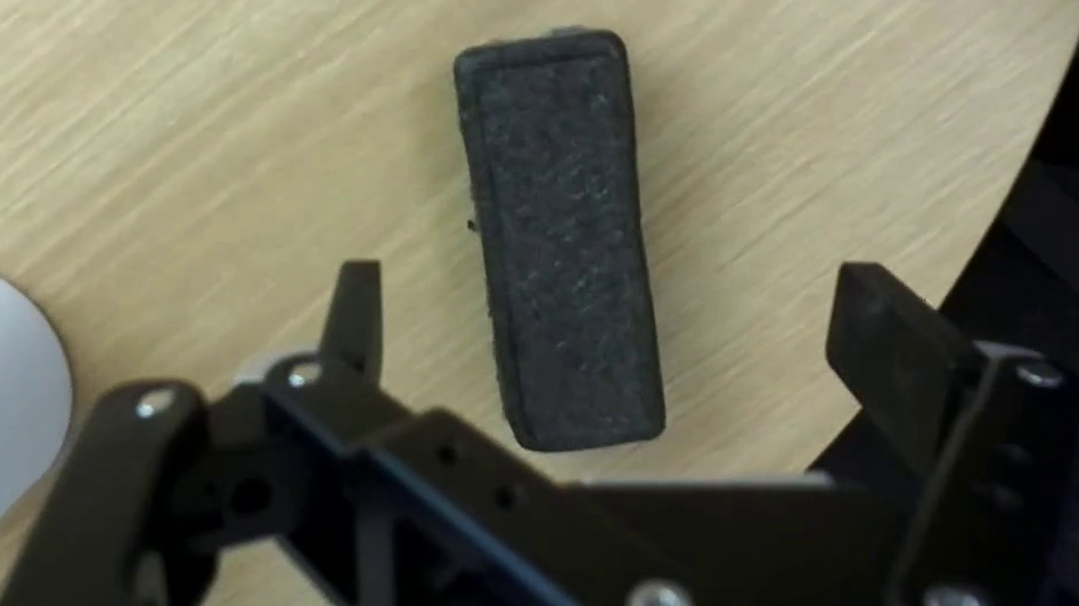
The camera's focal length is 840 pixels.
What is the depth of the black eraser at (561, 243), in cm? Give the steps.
Real size: about 12.4 cm
Endpoints: (537, 39), (585, 447)
Size in the image = sqrt((585 - 537)^2 + (447 - 39)^2) = 411 px
Distance from the camera = focal length * real size / size in the image = 840 * 12.4 / 411 = 25.3 cm
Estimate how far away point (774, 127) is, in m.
0.264
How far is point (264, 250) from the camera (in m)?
0.276
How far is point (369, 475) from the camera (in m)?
0.092
